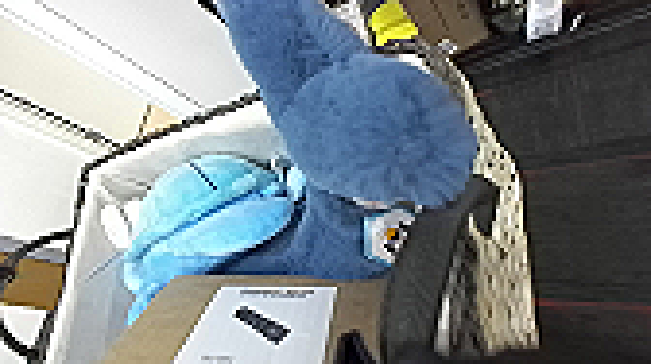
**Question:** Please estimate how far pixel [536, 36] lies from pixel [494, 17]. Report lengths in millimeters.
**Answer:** 106

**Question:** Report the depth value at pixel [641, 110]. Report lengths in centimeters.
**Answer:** 62.0

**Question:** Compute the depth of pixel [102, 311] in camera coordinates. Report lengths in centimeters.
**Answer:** 31.5

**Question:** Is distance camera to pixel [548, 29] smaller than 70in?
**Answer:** yes

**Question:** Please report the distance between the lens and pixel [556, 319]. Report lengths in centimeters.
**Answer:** 59.7

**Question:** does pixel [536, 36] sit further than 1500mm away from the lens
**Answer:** no

